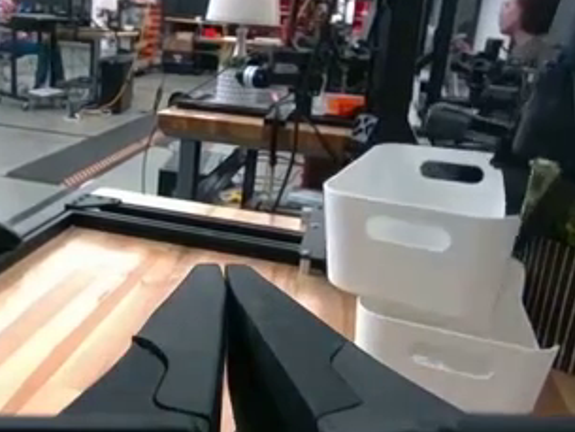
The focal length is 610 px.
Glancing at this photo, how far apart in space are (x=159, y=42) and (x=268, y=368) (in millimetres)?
5462

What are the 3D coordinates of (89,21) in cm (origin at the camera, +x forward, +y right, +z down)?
(499.0, -169.6, -167.4)

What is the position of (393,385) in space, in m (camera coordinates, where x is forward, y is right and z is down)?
(0.067, 0.010, 0.017)

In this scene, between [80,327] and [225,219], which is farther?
[225,219]

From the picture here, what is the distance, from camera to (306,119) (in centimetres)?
167.8

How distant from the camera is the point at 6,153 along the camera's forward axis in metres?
4.057

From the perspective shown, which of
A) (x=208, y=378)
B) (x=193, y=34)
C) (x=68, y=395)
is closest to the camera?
(x=208, y=378)

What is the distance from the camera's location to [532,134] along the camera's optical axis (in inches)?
19.11

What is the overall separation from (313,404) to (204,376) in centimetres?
1.2

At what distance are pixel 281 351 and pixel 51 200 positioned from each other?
11.489 ft

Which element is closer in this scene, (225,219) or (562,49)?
(562,49)

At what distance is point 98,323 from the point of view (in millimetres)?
555

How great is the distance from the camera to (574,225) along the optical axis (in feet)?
1.823

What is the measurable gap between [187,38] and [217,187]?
11.285 ft

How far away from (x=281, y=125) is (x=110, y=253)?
1.054 meters

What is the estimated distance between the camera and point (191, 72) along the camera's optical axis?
17.594 feet

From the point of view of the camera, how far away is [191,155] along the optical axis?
1.868 m

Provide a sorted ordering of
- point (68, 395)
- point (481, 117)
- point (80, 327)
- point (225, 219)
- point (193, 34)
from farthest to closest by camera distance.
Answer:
point (193, 34), point (225, 219), point (481, 117), point (80, 327), point (68, 395)

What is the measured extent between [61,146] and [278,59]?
10.549ft

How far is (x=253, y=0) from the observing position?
194.9cm

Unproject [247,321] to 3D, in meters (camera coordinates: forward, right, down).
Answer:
(0.084, -0.006, 0.014)

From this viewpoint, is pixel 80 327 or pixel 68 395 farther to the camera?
pixel 80 327

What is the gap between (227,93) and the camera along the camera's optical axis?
193.0cm
